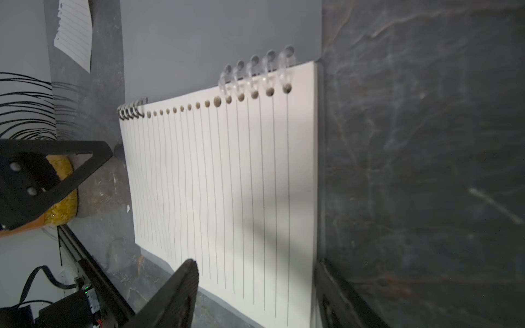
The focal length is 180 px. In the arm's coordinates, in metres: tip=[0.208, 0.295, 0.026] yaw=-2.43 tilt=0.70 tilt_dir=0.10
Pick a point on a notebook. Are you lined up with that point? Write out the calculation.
Notebook: at (221, 146)
Where the gripper would land if it went straight down: (272, 254)
Error right in the image ≈ -0.036 m
Error up in the image ≈ 0.059 m
Image right, in the arm's axes = (cos(yaw), sin(yaw)) = (cos(-2.43), sin(-2.43)) = (-0.757, -0.653)
Image up, in the arm's axes = (-sin(yaw), cos(yaw)) = (0.653, -0.757)
Move = error right × image right + error up × image up = -0.036 × (-0.757, -0.653) + 0.059 × (0.653, -0.757) = (0.066, -0.021) m
Goal = tip + move = (0.208, 0.295) + (0.066, -0.021) = (0.274, 0.274) m
Distance to move = √(0.066² + (-0.021)²) = 0.069 m
Lined up (within 0.02 m)? 0.069 ≥ 0.02, so no
